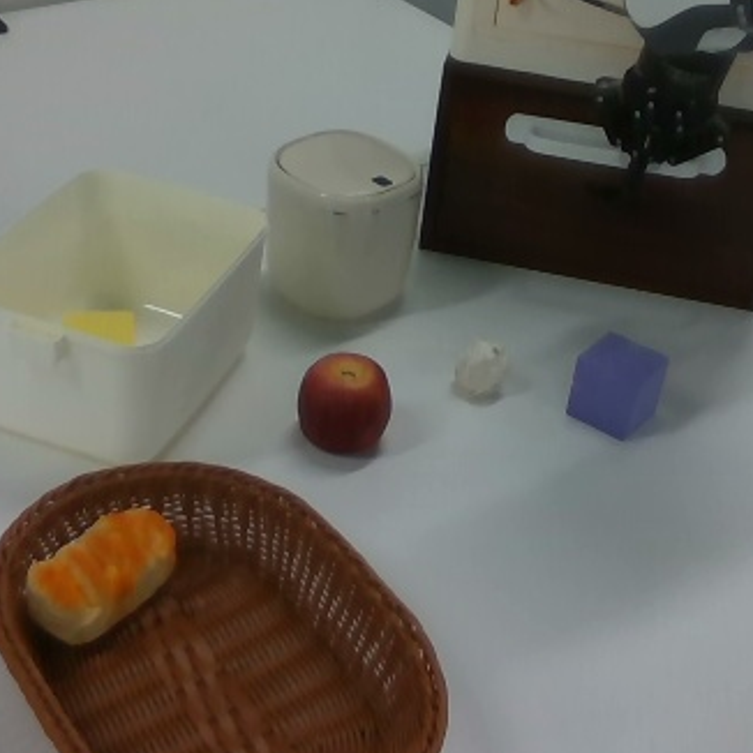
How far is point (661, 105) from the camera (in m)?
1.223
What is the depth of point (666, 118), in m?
1.231
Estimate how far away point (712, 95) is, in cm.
119.2
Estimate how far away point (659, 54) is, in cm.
117.1
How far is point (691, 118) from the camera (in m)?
1.224
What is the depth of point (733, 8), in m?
0.928
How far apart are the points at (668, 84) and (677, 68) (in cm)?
1.8
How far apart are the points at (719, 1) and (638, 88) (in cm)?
28.1
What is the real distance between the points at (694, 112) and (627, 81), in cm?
6.3
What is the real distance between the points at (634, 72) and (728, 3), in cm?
28.1
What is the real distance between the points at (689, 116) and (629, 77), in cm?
6.3
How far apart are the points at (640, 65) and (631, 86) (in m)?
0.026
